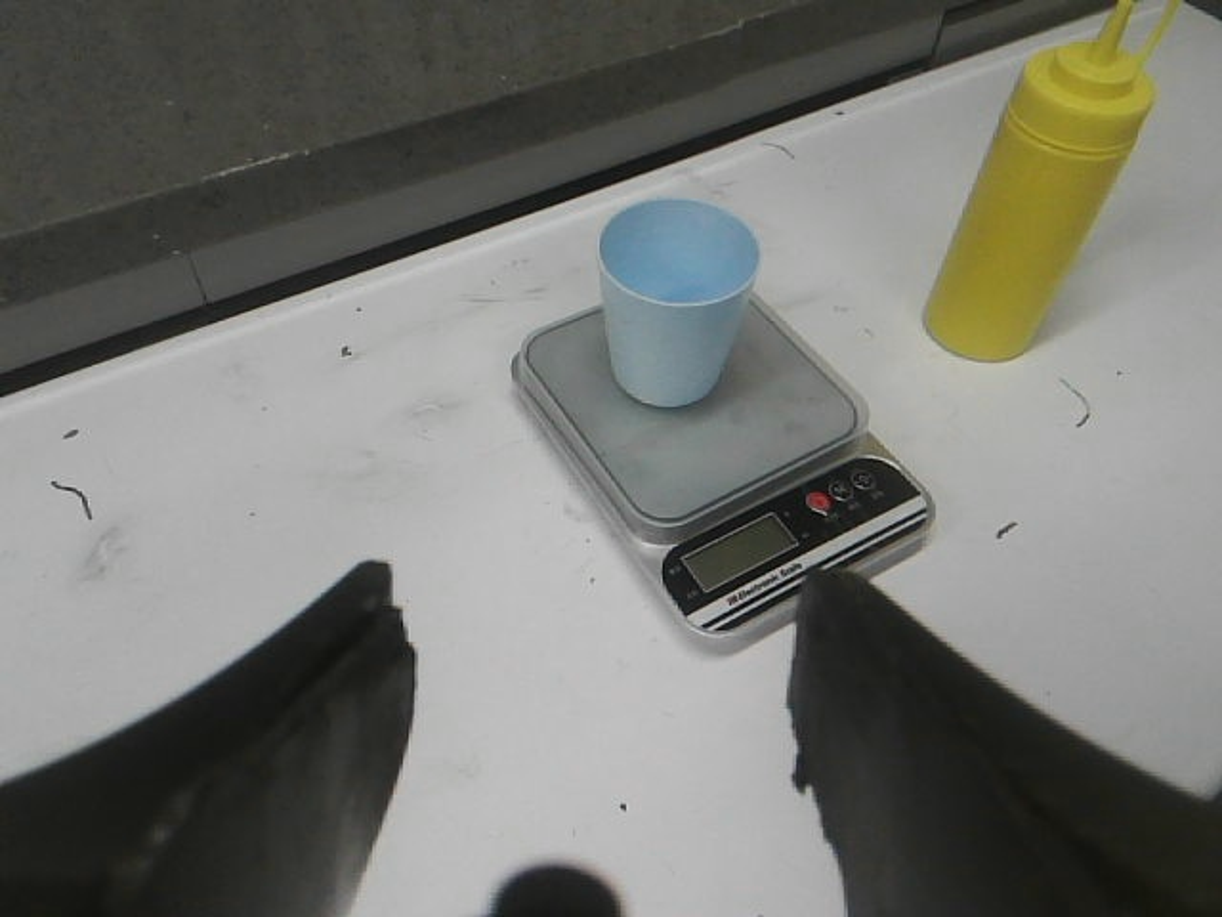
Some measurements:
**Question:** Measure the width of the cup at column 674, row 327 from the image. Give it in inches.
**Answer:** Somewhere near 2.6in.

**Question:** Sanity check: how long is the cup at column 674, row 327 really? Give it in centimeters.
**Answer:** Approximately 9.9cm.

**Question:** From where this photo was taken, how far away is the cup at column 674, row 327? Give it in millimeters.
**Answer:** Somewhere near 414mm.

